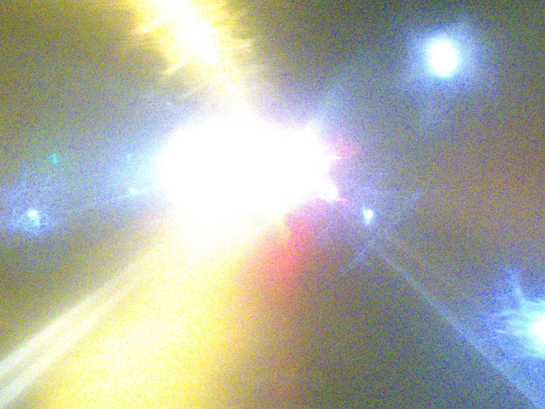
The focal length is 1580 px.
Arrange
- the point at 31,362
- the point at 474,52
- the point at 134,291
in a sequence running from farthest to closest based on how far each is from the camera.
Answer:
the point at 474,52 → the point at 134,291 → the point at 31,362

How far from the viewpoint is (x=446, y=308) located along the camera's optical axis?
52.9 feet

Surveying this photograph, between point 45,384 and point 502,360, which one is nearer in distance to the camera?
point 45,384

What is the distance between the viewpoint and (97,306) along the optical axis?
15.5 metres

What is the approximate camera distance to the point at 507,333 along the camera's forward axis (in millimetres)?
13115

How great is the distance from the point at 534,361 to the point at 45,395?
3785 mm

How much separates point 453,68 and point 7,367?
18.6 metres

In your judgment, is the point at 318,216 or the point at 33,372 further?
the point at 318,216

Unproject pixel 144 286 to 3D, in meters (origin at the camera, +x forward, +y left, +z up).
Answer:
(18.11, 1.47, -0.93)

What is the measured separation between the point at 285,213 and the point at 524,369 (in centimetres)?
2603

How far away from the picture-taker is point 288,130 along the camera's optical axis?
3731 cm

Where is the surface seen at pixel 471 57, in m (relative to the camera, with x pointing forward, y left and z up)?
(28.58, -3.61, 2.65)

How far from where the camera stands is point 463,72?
28.6 metres

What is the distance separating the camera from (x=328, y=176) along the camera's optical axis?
37.3m

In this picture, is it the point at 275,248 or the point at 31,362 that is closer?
the point at 31,362

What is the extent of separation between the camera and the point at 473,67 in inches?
1127

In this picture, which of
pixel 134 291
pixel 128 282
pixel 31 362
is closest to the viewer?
pixel 31 362

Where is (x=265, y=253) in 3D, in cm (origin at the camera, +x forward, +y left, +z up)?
(3739, 17, -114)

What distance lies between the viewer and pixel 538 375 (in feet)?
36.0

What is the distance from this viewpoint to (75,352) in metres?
12.1

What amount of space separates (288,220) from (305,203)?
57 cm

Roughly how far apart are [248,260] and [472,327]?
2341cm

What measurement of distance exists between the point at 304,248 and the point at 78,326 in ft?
77.7
